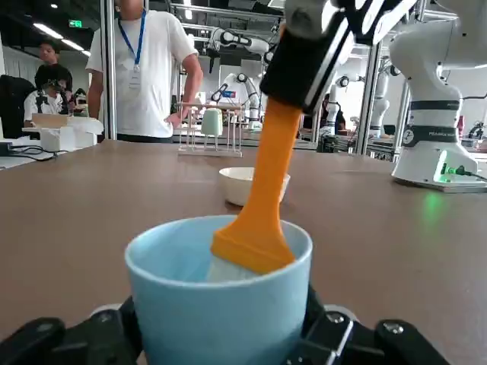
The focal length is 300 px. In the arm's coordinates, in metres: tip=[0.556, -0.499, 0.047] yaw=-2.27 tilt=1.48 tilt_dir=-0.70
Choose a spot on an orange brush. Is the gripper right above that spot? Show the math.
Orange brush: pixel (262, 183)
Going straight down, the gripper lands at: (229, 282)
Error right in the picture: about 0.014 m
Error up in the picture: about -0.024 m (measured in the arm's xy plane; from this camera angle, the point appears above the landing spot)
Picture right, in the arm's axes = (cos(yaw), sin(yaw)) = (cos(-2.27), sin(-2.27)) = (-0.644, -0.765)
Picture up, in the arm's axes = (-sin(yaw), cos(yaw)) = (0.765, -0.644)
Move = error right * picture right + error up * picture up = 0.014 * (-0.644, -0.765) + (-0.024) * (0.765, -0.644) = (-0.027, 0.005) m
New position = tip + move = (0.556, -0.499) + (-0.027, 0.005) = (0.529, -0.494) m
Length of the move = sqrt((-0.027)^2 + 0.005^2) = 0.027 m
Lined up (within 0.02 m)? 0.027 >= 0.02, so no
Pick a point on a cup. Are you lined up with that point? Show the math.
Cup: pixel (221, 296)
Going straight down, the gripper lands at: (229, 282)
Error right in the picture: about 0.001 m
Error up in the picture: about -0.068 m
Picture right, in the arm's axes = (cos(yaw), sin(yaw)) = (cos(-2.27), sin(-2.27)) = (-0.644, -0.765)
Picture up, in the arm's axes = (-sin(yaw), cos(yaw)) = (0.765, -0.644)
Move = error right * picture right + error up * picture up = 0.001 * (-0.644, -0.765) + (-0.068) * (0.765, -0.644) = (-0.053, 0.043) m
New position = tip + move = (0.556, -0.499) + (-0.053, 0.043) = (0.503, -0.456) m
Length of the move = sqrt((-0.053)^2 + 0.043^2) = 0.068 m
Lined up (within 0.02 m)? 0.068 >= 0.02, so no
